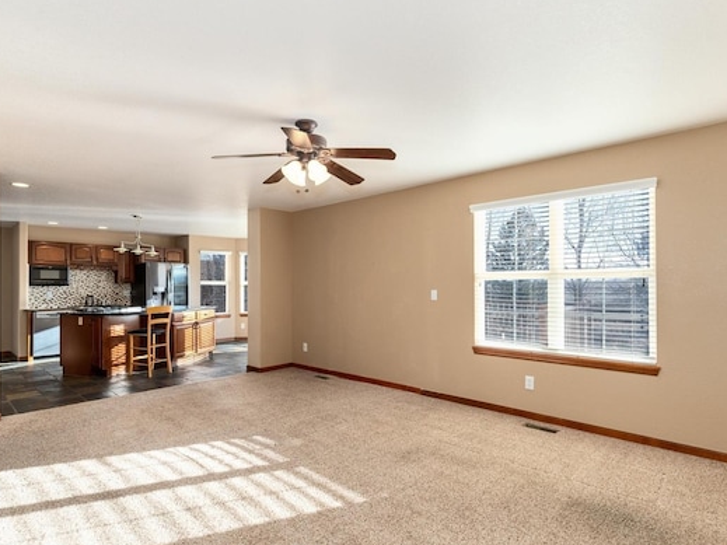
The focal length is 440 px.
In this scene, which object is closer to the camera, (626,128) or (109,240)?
(626,128)

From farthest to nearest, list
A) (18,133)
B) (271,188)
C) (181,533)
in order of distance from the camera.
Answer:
(271,188), (18,133), (181,533)

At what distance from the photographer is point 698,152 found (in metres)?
3.41

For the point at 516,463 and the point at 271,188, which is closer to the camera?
the point at 516,463

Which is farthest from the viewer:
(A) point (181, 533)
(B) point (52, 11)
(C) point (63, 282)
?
(C) point (63, 282)

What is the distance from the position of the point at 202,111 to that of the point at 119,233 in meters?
7.29

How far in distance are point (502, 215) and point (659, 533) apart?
296cm

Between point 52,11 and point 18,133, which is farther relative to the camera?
point 18,133

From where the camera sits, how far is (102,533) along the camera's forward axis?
7.09ft

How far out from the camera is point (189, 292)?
30.4 feet

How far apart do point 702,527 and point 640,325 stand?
1670 millimetres

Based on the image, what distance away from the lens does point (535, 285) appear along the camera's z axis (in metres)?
4.32

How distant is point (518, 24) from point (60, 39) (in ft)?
6.86

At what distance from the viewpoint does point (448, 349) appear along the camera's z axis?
4.86 meters

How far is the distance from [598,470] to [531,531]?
3.55 ft

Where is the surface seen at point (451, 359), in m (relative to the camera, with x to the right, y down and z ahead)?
(0.96, 0.96, 4.84)

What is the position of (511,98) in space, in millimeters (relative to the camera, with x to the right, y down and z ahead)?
(915, -1077, 2799)

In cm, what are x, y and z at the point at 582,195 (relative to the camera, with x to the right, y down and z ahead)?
(190, -67, 396)

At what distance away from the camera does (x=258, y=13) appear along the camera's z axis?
1.84 m

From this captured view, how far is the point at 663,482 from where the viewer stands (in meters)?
2.91

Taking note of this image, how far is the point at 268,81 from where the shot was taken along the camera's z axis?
8.07 ft

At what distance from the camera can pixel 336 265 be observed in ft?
20.0

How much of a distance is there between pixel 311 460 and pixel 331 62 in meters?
2.63
